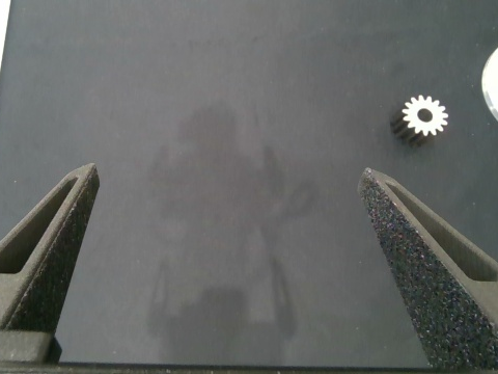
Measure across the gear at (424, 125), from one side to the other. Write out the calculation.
True size ≈ 3.9 cm
Edge pixels: (405, 106), (435, 136)
Apparent size = sqrt((435 - 405)^2 + (136 - 106)^2) = 42 px
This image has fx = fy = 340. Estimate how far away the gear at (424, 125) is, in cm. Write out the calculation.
Distance = focal length * true size / apparent size = 340 * 3.9 / 42 = 31.6 cm
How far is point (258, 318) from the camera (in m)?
0.31
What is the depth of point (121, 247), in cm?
33.4
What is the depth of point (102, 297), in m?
0.32
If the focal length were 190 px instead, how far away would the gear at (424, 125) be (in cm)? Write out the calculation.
Distance = focal length * true size / apparent size = 190 * 3.9 / 42 = 17.6 cm
